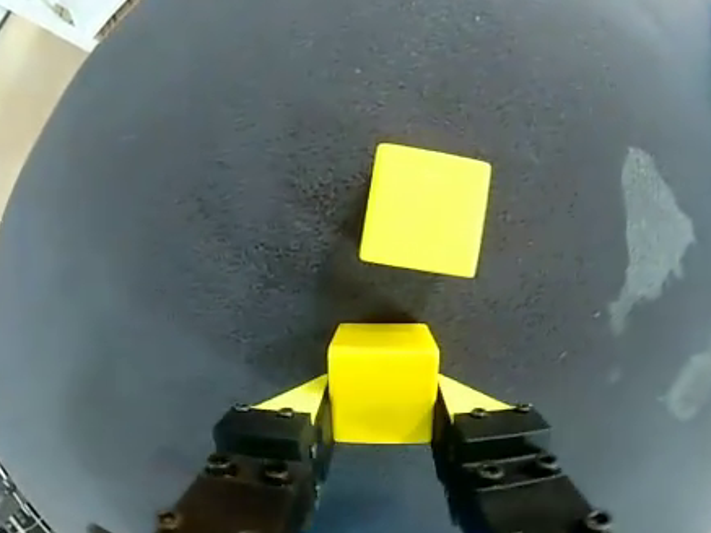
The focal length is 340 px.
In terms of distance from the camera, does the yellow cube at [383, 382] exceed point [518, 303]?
No
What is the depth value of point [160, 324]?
12.3 cm
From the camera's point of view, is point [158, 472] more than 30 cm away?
No
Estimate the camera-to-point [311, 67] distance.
10.8 cm
